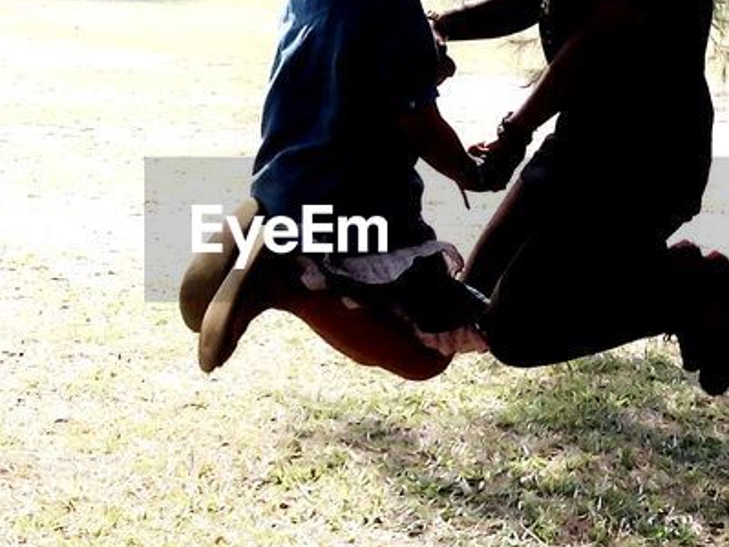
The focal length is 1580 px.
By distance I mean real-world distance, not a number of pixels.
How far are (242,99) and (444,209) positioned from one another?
5.14 metres

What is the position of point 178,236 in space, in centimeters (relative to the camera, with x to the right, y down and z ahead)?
(-101, -20, 871)

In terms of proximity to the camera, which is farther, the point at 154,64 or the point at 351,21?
the point at 154,64

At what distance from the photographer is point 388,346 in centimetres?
295

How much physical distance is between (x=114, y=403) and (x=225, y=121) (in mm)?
7261

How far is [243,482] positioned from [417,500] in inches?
22.8

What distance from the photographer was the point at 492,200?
10.1 meters

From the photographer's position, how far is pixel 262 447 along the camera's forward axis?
5509mm

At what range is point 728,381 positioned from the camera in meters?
3.08

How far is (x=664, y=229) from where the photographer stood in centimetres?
285

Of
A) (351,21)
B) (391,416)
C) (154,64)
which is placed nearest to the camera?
(351,21)

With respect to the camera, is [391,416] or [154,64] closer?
[391,416]

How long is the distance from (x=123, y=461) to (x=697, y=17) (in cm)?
316

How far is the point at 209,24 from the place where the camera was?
2508 cm

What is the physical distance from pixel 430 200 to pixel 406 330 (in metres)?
7.41

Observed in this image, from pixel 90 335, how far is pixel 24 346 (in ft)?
0.99

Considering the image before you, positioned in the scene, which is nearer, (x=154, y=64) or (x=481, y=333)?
(x=481, y=333)

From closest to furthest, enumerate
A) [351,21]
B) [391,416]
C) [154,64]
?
[351,21], [391,416], [154,64]

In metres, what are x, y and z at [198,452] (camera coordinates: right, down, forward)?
(-0.56, 0.61, 5.44)

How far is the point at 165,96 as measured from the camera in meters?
14.7

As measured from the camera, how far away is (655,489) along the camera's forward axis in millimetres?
5117

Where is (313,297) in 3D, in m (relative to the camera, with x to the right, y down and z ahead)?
(-0.09, 0.04, 2.96)

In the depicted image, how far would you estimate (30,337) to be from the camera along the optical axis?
6.79 metres
